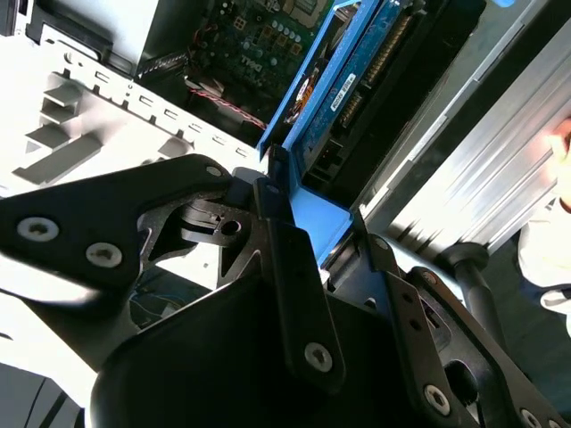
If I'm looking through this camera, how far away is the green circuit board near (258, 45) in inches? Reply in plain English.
15.9 inches or so.
